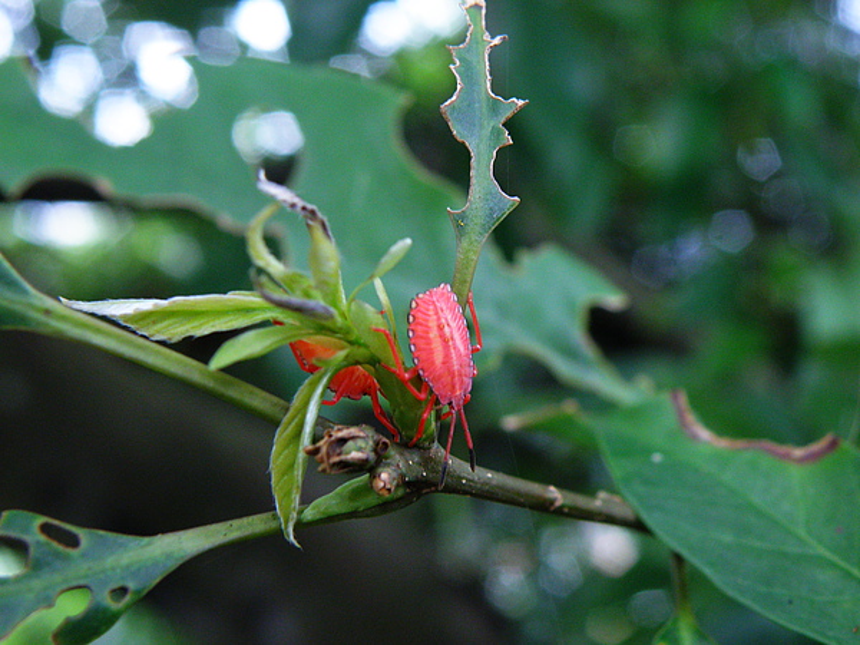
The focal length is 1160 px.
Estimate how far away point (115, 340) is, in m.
0.127
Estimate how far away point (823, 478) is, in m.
0.171
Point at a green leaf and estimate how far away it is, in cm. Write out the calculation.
Pixel: (184, 314)
Endpoints: (63, 303), (287, 314)
Size in pixels = sqrt((287 - 63)^2 + (314 - 303)^2) = 224 px
Real size ≈ 2.5 cm
Distance = focal length * real size / size in pixels = 1160 * 2.5 / 224 = 12.9 cm
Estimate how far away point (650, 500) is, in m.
0.170
